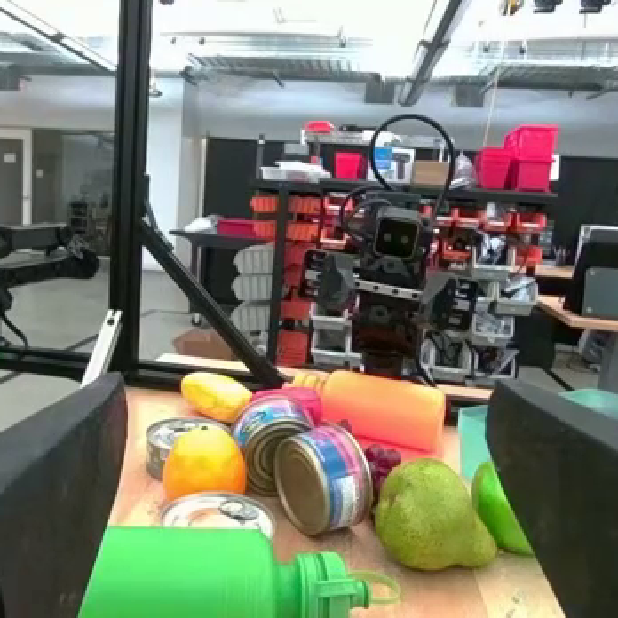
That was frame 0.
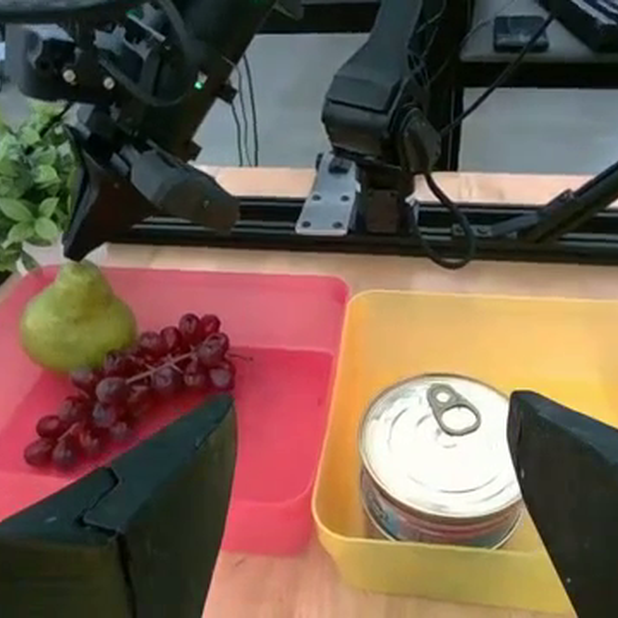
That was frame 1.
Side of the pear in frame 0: right.
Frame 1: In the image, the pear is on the left.
